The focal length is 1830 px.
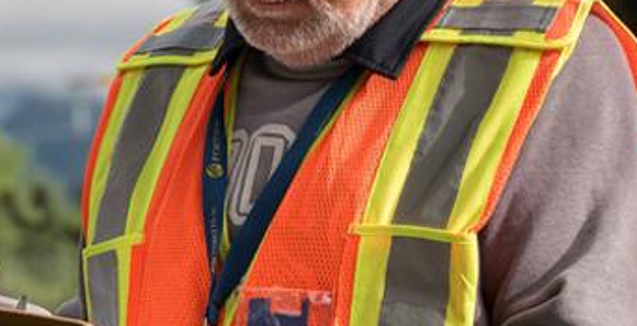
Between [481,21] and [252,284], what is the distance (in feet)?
1.53

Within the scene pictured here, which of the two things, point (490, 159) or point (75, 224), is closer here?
point (490, 159)

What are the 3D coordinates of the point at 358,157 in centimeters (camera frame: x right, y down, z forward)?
(5, -1, 240)

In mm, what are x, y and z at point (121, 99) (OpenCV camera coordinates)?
(-306, -99, 2840)

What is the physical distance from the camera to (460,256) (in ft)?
7.51

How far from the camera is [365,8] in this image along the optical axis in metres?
2.44

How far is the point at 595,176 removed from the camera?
2296 millimetres

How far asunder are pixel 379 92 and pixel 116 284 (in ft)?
1.63

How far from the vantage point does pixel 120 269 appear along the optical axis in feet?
8.64

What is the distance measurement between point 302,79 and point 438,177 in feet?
0.96

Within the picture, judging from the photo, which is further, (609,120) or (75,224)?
(75,224)

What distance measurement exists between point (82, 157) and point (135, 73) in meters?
0.31

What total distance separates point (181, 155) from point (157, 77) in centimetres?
21

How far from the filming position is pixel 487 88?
2394 mm

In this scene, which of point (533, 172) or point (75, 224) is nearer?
point (533, 172)

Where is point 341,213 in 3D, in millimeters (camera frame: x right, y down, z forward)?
(30, 65, 2371)

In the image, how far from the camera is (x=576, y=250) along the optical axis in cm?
228

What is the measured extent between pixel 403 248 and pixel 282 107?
33cm

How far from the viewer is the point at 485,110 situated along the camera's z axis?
2369mm

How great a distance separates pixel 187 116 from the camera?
105 inches

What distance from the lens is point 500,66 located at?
2394 mm
